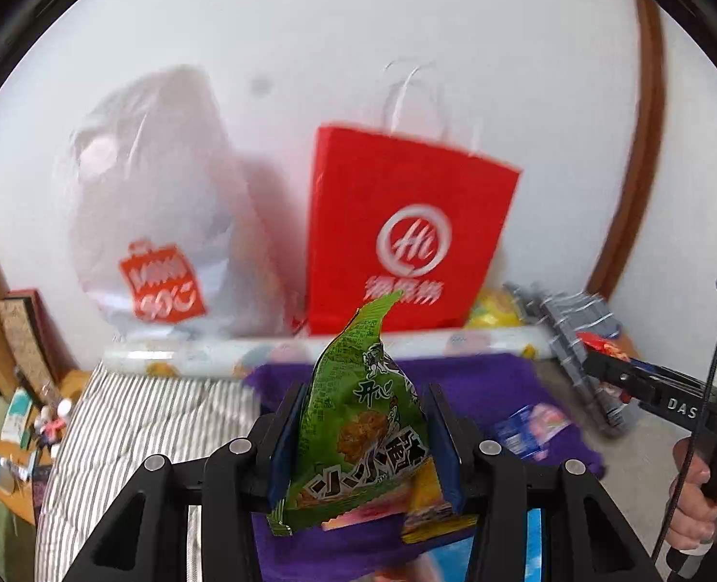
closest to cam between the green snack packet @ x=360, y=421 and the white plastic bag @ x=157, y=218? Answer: the green snack packet
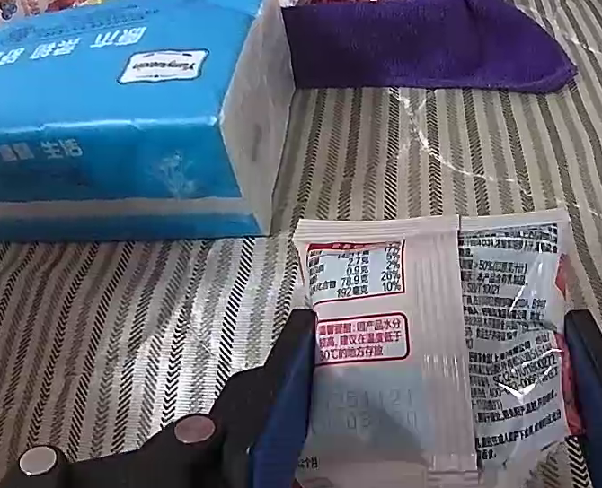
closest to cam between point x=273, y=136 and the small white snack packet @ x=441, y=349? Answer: the small white snack packet @ x=441, y=349
